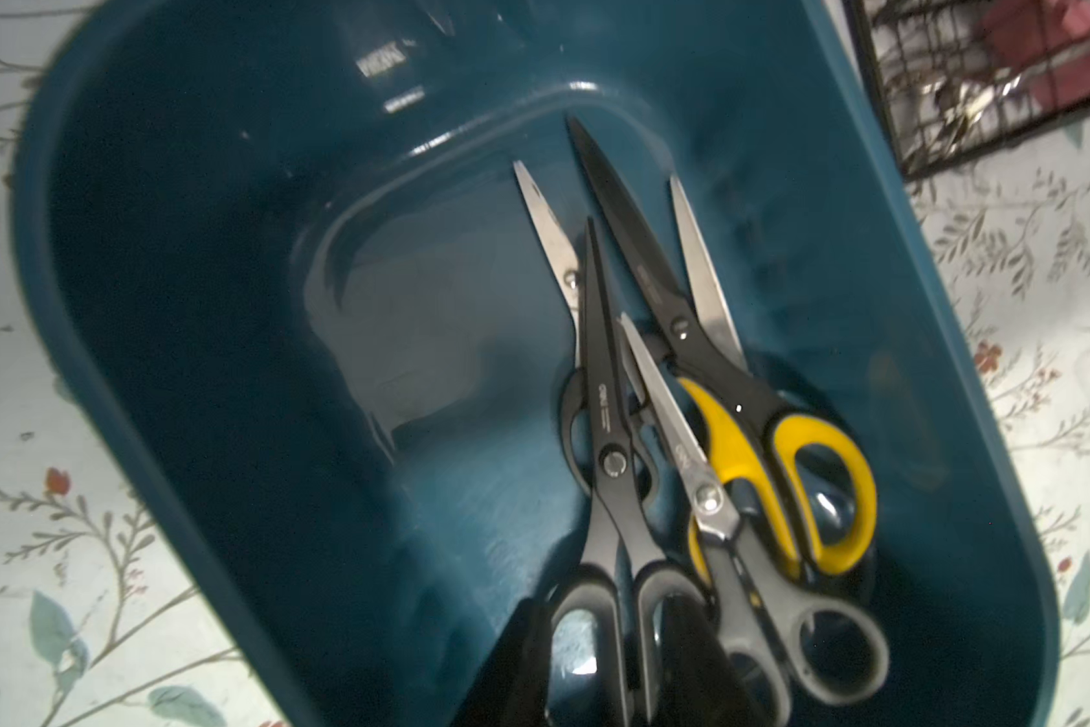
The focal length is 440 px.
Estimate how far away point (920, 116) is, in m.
0.17
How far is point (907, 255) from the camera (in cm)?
9.9
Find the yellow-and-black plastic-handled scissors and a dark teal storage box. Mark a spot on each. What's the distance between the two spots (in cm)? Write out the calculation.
Yellow-and-black plastic-handled scissors: pixel (762, 430), depth ≈ 13.6 cm
Dark teal storage box: pixel (296, 300), depth ≈ 13.1 cm
Difference across the image ≈ 14.7 cm
Depth difference = 13.6 − 13.1 = 0.5 cm
Distance = √(difference across the image² + depth difference²) = √(14.7² + 0.5²) = 14.7 cm
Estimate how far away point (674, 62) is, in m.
0.13
